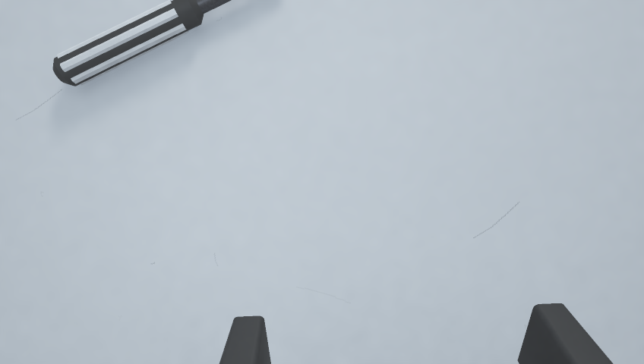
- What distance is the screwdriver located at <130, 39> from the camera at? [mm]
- 173 millimeters
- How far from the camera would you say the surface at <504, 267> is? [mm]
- 158 millimeters
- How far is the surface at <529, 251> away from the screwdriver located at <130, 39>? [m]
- 0.190 meters
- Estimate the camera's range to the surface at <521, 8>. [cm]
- 18.2 centimeters
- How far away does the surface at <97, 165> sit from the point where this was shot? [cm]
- 17.5 centimeters
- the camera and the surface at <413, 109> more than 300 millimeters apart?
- no
